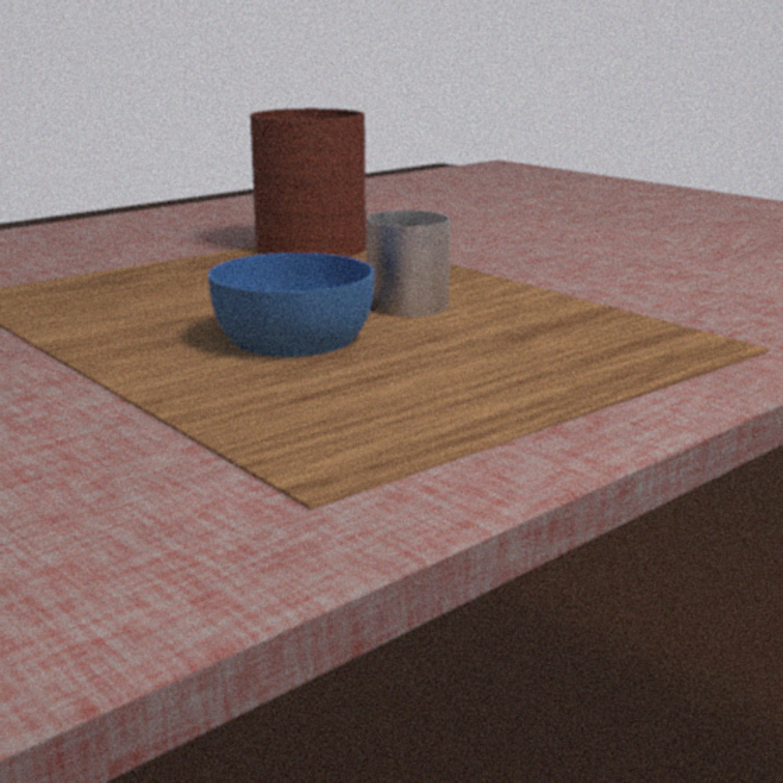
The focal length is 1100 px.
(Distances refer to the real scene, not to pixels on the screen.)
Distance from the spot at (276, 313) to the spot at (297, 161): 0.260 m
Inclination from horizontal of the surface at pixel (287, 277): 82°
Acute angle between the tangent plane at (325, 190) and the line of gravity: 0°
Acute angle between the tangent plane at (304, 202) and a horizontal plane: 90°
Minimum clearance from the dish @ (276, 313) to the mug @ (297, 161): 0.157 m
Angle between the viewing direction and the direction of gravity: 70°
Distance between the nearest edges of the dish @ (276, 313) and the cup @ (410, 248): 0.025 m
